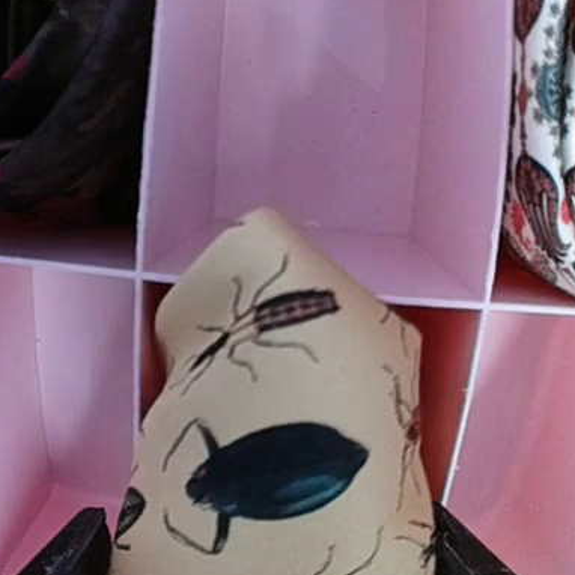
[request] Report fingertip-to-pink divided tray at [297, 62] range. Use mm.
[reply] The pink divided tray at [297, 62] lies roughly 117 mm from the fingertips.
